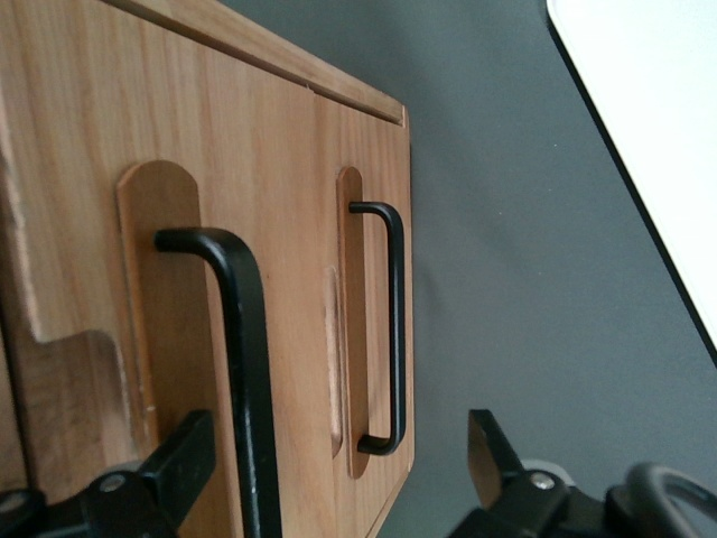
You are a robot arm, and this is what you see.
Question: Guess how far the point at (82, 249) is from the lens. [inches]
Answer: 4.6

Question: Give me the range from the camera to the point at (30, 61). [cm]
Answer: 10.4

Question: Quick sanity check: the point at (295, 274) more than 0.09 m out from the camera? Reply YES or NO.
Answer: YES

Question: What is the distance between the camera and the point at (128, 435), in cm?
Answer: 13.2

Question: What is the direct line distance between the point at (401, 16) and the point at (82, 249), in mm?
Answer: 345

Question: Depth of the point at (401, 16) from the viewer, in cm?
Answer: 36.7

